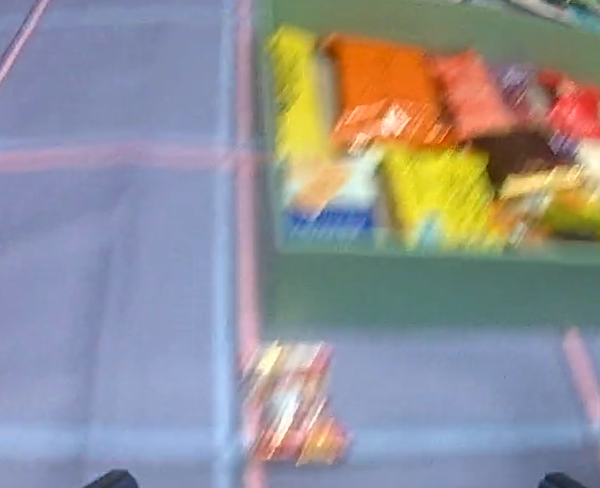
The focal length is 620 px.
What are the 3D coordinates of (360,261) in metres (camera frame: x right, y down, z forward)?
(0.022, 0.006, 0.228)

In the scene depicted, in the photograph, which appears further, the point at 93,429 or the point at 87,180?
the point at 87,180

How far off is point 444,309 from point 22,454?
0.18 meters

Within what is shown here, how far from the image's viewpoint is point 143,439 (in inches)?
8.63

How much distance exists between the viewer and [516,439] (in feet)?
0.78

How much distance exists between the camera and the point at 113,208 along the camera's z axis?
0.30 m

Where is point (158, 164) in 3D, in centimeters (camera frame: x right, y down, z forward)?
(-7.5, -4.4, 32.6)

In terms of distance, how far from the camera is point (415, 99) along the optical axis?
0.36 metres

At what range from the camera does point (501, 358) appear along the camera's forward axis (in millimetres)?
266

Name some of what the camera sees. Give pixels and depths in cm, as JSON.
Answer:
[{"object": "small red-and-yellow snack packet", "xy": [295, 405], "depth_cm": 22.3}, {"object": "green box", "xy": [496, 291], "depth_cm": 24.8}]

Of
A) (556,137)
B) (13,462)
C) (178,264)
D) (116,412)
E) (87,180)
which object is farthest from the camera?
(556,137)

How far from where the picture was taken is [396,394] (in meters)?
0.25

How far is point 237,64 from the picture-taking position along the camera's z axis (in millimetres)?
404

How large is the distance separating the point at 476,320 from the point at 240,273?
0.354 ft

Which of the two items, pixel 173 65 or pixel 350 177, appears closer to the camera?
pixel 350 177

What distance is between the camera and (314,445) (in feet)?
0.71

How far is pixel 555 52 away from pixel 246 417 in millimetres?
357

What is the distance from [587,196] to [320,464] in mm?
196
